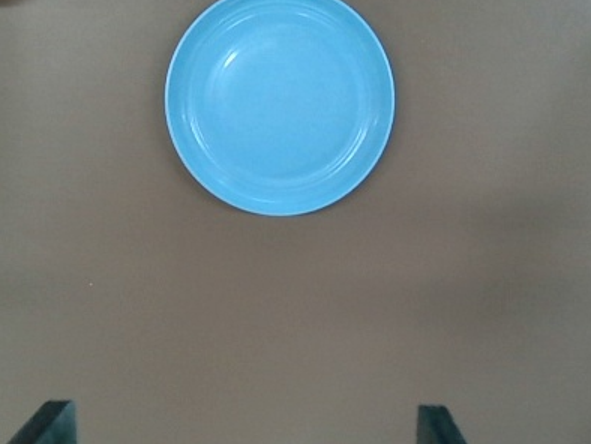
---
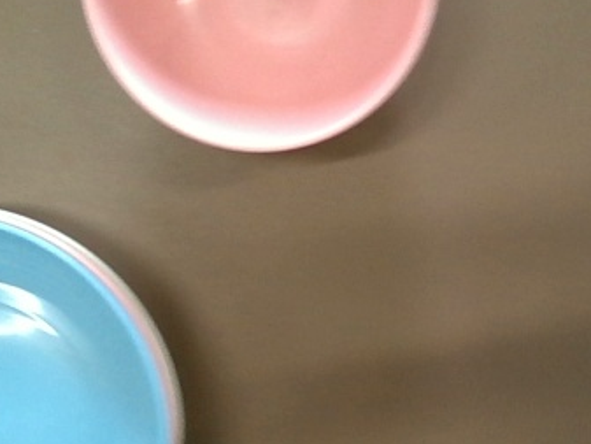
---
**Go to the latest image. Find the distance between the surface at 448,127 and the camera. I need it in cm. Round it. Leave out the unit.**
32

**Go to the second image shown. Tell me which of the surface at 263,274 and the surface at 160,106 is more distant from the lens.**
surface at 263,274

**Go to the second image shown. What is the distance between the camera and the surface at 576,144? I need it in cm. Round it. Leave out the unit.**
31

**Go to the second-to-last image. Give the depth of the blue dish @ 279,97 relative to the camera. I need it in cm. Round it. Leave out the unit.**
52

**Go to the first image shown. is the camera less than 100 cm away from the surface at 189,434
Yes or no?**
Yes

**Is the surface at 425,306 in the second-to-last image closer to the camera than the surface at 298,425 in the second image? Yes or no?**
No

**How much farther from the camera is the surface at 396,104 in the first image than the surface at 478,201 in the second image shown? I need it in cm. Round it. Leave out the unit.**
21

